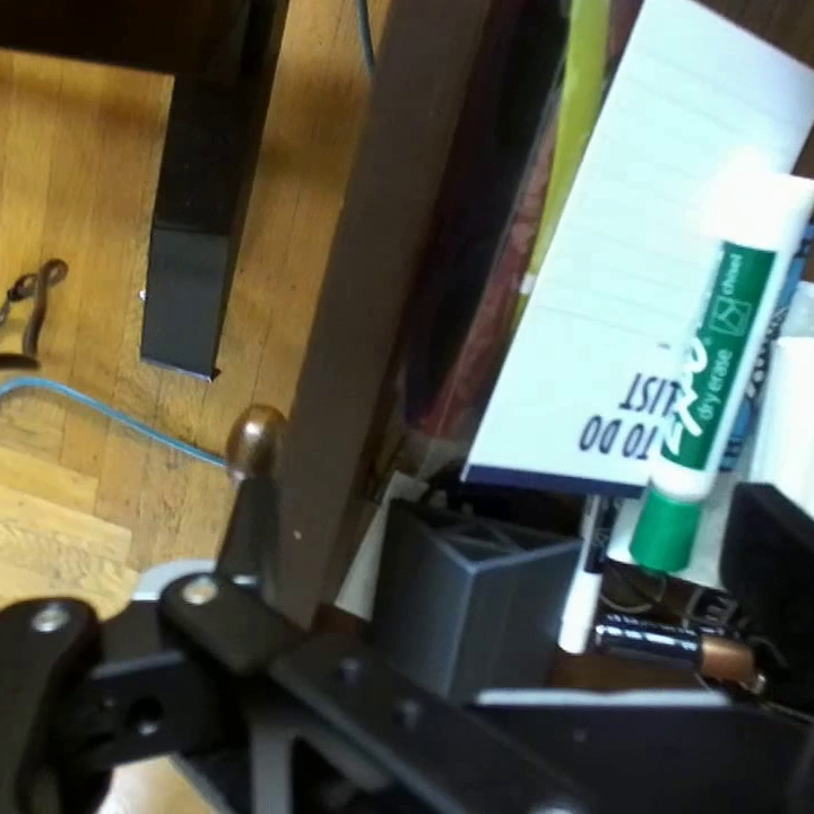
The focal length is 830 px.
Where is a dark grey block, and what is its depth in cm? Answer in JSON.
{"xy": [484, 588], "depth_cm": 24.3}
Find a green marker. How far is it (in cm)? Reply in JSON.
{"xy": [713, 369], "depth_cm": 22.5}
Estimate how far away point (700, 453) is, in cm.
23.4
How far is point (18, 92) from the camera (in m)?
0.822
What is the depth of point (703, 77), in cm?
19.9
